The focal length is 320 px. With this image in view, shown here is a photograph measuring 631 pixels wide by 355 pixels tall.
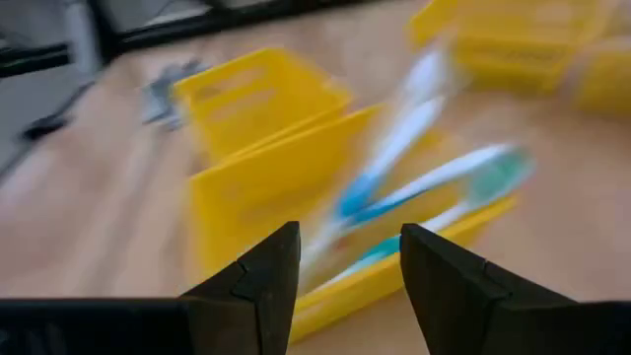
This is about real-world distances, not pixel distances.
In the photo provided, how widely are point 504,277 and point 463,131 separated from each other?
24.5cm

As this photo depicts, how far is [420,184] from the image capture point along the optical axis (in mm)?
169

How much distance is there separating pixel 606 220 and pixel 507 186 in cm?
11.2

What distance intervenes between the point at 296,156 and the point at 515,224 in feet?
0.50

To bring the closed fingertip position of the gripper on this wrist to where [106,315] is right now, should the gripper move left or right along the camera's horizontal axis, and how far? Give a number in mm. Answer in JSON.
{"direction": "left", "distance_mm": 34}

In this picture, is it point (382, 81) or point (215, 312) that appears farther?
point (382, 81)

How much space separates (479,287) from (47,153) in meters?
0.48

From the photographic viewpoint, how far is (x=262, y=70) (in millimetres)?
325

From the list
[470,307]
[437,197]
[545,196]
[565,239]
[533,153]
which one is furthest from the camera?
[533,153]

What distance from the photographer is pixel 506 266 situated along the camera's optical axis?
0.19m

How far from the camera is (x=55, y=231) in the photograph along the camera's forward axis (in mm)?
273

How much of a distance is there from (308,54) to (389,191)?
0.34 metres

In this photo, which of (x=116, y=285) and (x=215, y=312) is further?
(x=116, y=285)

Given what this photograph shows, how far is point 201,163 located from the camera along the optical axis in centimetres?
31.1

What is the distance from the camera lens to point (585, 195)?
21.5 centimetres

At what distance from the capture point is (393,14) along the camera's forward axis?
20.30 inches

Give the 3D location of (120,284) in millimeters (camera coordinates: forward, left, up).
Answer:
(221, 137, -73)

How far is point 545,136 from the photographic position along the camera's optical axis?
26.2 cm

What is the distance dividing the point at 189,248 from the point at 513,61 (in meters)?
0.31

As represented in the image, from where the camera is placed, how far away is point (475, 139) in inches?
10.80

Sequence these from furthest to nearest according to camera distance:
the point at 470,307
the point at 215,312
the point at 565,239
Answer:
the point at 565,239 > the point at 470,307 > the point at 215,312

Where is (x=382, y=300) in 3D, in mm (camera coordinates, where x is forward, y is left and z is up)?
(185, -37, -70)

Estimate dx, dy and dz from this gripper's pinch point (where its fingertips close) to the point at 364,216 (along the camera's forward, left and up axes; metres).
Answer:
(0.065, -0.015, -0.002)

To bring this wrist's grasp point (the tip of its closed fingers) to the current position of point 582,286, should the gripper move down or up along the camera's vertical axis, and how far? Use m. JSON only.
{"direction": "down", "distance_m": 0.040}

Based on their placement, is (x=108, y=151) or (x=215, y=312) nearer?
(x=215, y=312)

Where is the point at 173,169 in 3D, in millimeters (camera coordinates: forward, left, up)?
(312, 142, 10)

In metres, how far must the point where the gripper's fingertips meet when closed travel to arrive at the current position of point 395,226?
0.07
